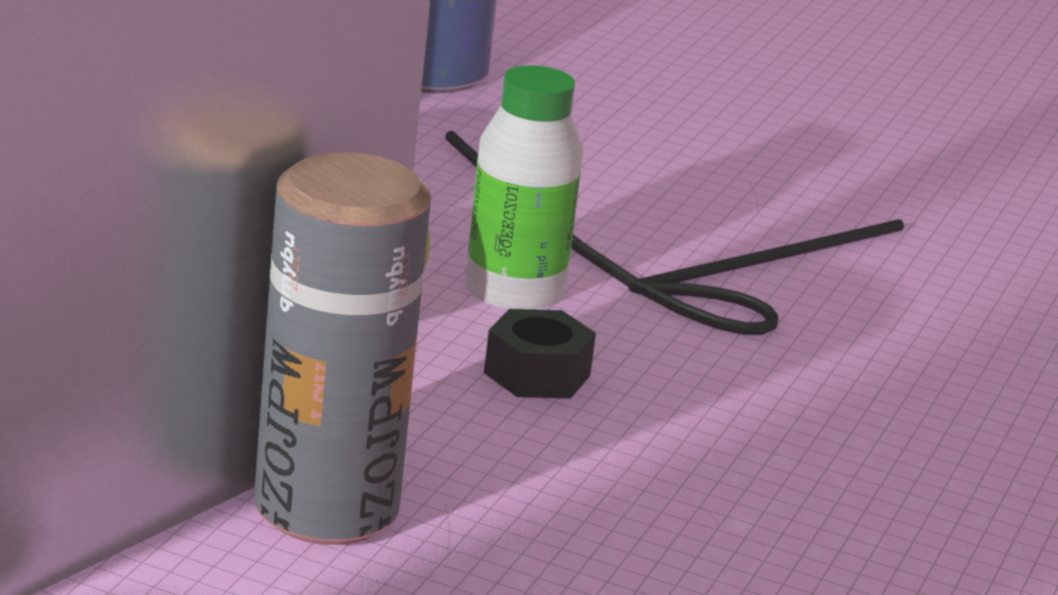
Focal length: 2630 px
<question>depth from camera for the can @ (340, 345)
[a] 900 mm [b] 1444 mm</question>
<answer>[a] 900 mm</answer>
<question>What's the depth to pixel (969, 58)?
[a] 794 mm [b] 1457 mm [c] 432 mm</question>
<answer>[b] 1457 mm</answer>
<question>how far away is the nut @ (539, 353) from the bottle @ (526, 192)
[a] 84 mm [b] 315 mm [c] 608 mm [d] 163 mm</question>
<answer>[a] 84 mm</answer>
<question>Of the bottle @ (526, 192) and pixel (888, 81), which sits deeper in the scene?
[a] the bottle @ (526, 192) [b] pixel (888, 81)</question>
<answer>[b] pixel (888, 81)</answer>
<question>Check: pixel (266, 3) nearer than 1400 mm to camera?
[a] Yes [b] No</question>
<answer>[a] Yes</answer>
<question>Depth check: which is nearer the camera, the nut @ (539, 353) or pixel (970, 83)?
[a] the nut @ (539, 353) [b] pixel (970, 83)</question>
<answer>[a] the nut @ (539, 353)</answer>
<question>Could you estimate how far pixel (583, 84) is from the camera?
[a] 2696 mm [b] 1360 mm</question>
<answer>[b] 1360 mm</answer>
